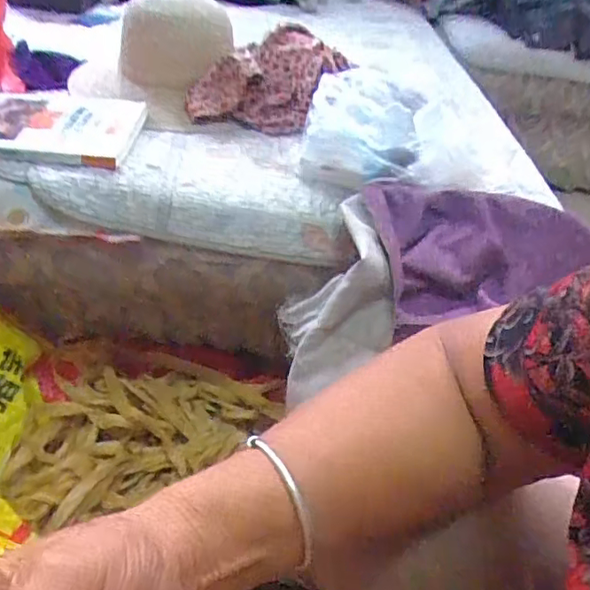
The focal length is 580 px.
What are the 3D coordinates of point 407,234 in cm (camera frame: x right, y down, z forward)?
(13.0, -7.1, 67.4)

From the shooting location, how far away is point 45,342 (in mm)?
930

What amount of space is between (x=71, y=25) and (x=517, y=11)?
1.020 metres

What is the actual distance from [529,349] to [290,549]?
5.76 inches

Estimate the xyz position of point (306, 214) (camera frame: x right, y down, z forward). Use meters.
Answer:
(0.014, -0.099, 0.715)

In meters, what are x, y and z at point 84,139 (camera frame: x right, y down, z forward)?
(-0.269, -0.199, 0.741)

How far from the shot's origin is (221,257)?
0.729 m

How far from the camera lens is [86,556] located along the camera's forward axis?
190 mm

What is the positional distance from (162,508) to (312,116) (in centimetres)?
60.1

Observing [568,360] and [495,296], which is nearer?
[568,360]

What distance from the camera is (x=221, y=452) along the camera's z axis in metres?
0.799

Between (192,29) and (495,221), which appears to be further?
(192,29)

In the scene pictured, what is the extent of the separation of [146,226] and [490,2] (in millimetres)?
1116

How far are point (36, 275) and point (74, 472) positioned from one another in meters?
0.266

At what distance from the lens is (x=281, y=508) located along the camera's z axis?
25.8 centimetres

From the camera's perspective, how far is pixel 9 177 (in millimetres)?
703

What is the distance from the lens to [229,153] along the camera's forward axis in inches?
30.99

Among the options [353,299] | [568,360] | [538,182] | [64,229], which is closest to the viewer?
[568,360]

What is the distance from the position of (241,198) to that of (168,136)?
18.9 centimetres

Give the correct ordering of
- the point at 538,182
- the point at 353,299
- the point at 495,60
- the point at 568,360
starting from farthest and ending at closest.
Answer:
1. the point at 495,60
2. the point at 538,182
3. the point at 353,299
4. the point at 568,360

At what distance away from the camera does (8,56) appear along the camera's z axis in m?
0.887

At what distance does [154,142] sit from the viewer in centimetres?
79.3

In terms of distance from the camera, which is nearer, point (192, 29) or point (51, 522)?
point (51, 522)
